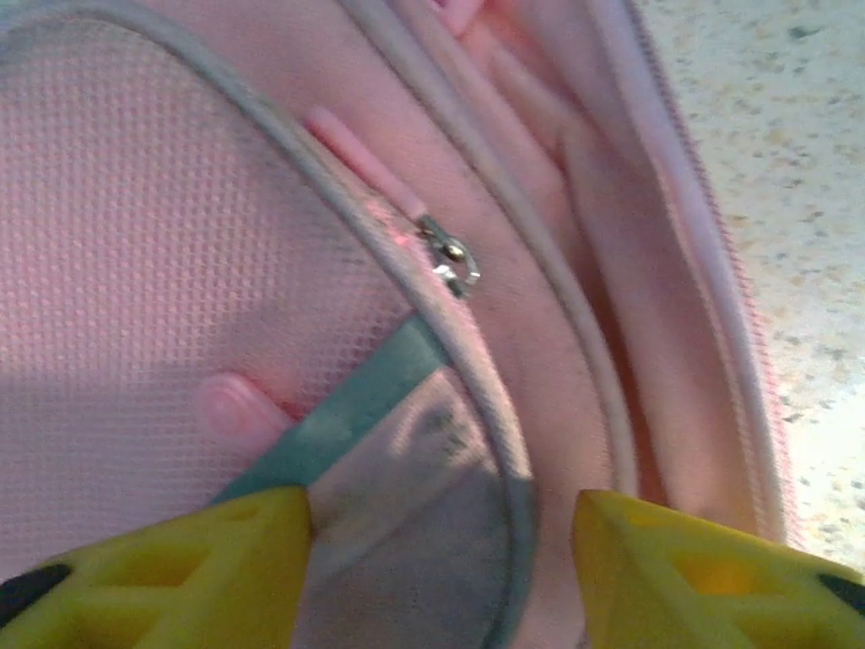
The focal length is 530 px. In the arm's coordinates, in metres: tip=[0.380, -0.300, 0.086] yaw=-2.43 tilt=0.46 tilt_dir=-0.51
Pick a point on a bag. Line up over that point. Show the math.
Bag: pixel (493, 217)
Spot straight below the gripper: (439, 517)
Error right in the picture ≈ 0.009 m
Error up in the picture ≈ 0.055 m
Picture right, in the arm's axes = (cos(yaw), sin(yaw)) = (cos(-2.43), sin(-2.43)) = (-0.757, -0.653)
Picture up, in the arm's axes = (-sin(yaw), cos(yaw)) = (0.653, -0.757)
Move = error right × picture right + error up × picture up = 0.009 × (-0.757, -0.653) + 0.055 × (0.653, -0.757) = (0.029, -0.048) m
Goal = tip + move = (0.380, -0.300) + (0.029, -0.048) = (0.409, -0.348) m
Length of the move = √(0.029² + (-0.048)²) = 0.056 m
Lined up before moving (within 0.02 m)? 0.056 ≥ 0.02, so no
